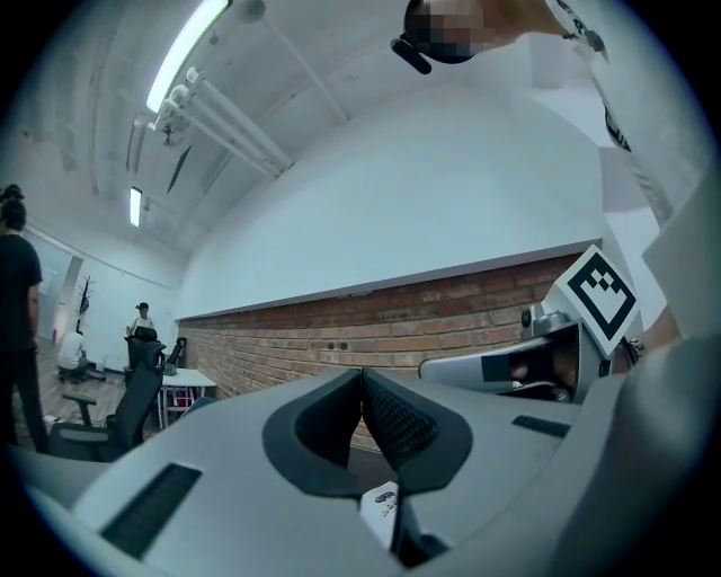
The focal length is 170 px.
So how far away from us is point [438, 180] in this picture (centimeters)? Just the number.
64
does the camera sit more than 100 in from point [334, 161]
No
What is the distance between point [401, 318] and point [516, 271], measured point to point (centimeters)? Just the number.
51
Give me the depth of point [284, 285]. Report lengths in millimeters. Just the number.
866
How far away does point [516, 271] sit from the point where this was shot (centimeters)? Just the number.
54
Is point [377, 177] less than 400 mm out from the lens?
No
